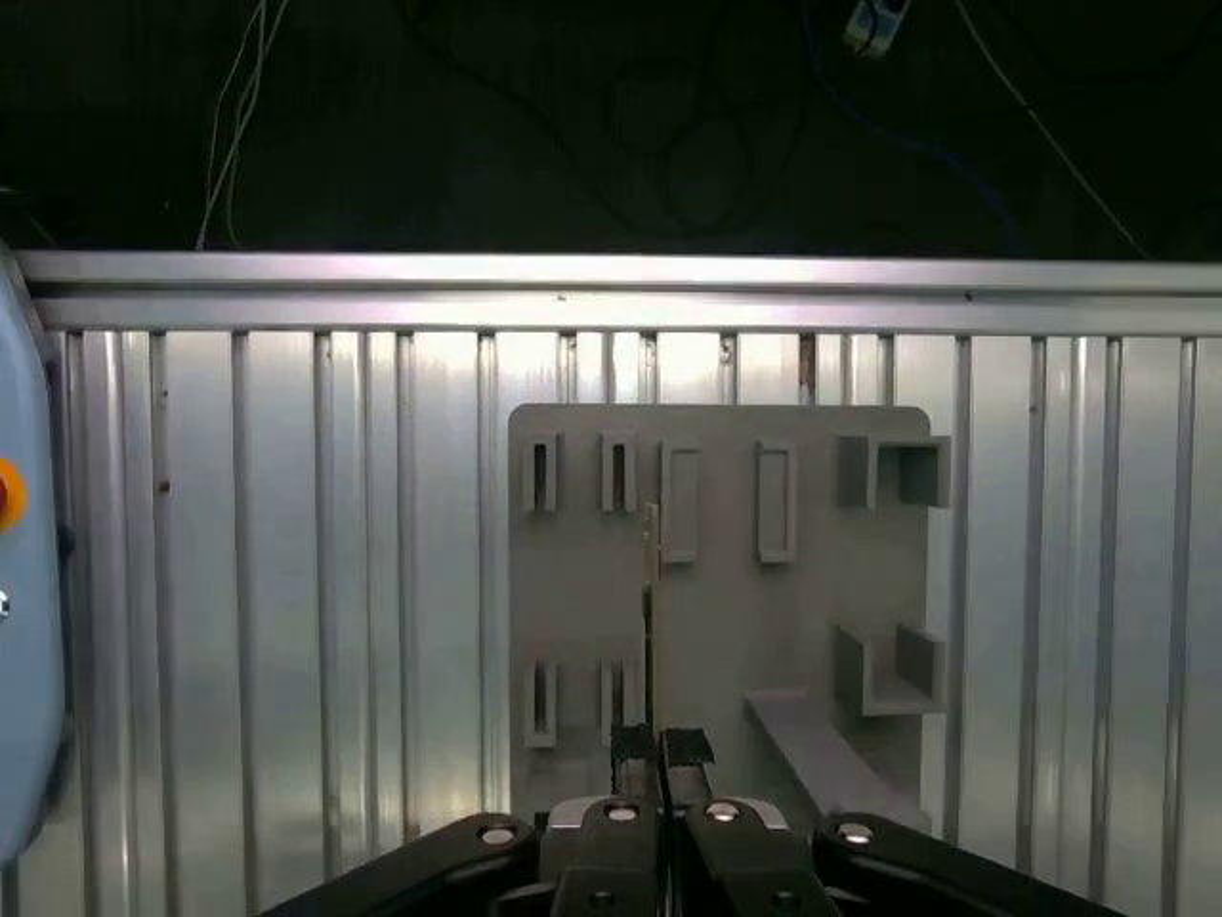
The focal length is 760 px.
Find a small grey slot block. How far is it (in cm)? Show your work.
Location: (875, 682)
Edges: (835, 670), (944, 670)
Span in pixels = 944 - 835 = 109 px
Physical span: about 4.9 cm
Distance = focal length * physical span / span in pixels = 760 * 4.9 / 109 = 34.2 cm
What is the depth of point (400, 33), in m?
1.156
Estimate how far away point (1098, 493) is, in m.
0.387
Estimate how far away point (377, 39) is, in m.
1.156
